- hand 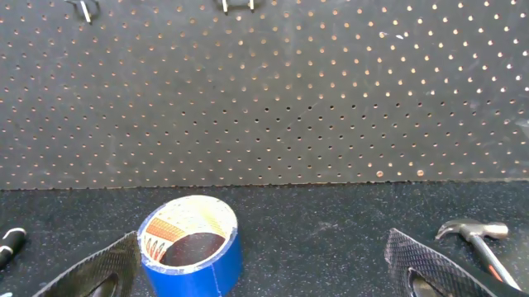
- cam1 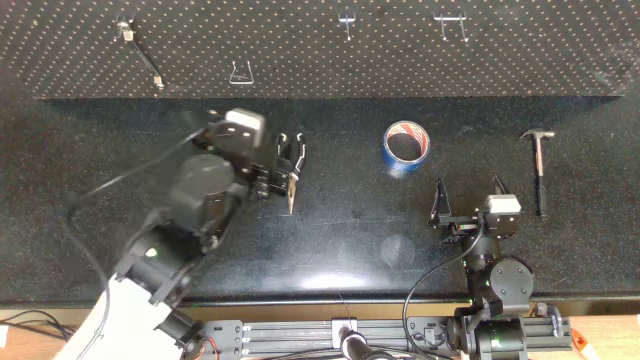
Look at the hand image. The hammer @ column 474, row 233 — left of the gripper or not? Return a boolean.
false
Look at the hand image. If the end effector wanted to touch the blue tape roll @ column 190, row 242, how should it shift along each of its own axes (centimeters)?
8.2 centimeters left, 15.2 centimeters down and 13.6 centimeters forward, gripper frame.
